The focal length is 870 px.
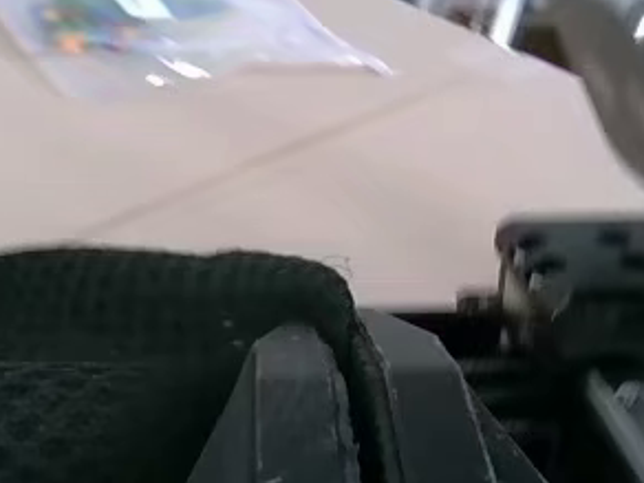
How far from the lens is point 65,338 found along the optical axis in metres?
0.111

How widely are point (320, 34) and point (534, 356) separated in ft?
1.524

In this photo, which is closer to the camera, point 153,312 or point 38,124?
point 153,312

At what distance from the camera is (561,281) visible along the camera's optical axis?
0.477 feet

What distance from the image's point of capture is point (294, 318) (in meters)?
0.101

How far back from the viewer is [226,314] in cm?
10.5

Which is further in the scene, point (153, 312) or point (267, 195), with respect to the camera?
point (267, 195)

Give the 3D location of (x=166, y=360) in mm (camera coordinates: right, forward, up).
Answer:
(-18, 100, -14)

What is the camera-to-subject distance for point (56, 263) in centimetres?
12.4

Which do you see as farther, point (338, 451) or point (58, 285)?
point (58, 285)

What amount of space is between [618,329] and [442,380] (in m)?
0.070

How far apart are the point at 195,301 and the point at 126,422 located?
0.065ft

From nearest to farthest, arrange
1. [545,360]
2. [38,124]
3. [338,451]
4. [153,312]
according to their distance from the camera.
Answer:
[338,451], [153,312], [545,360], [38,124]

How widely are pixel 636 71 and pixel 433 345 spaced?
0.218 ft

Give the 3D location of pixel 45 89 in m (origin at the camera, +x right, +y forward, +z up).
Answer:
(-0.128, 0.398, 0.071)

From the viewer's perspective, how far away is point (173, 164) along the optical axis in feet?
1.226

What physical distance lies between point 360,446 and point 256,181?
0.313m

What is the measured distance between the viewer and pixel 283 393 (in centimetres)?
7.4

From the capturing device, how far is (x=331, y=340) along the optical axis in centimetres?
9.5

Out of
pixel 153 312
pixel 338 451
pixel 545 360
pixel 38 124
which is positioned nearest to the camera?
pixel 338 451

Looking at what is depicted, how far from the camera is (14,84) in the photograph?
39.3 centimetres

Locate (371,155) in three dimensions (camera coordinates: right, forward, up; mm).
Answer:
(24, 445, 43)
